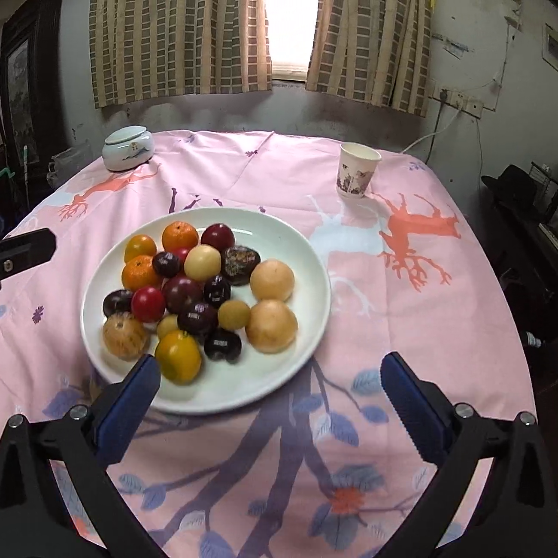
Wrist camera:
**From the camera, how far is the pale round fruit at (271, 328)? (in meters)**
0.21 meters

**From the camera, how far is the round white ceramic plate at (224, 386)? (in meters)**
0.20 meters

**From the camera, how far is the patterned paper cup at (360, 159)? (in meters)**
0.36 meters

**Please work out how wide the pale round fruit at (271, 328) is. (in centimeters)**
4 centimeters

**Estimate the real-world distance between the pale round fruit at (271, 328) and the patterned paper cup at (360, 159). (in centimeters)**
31 centimeters

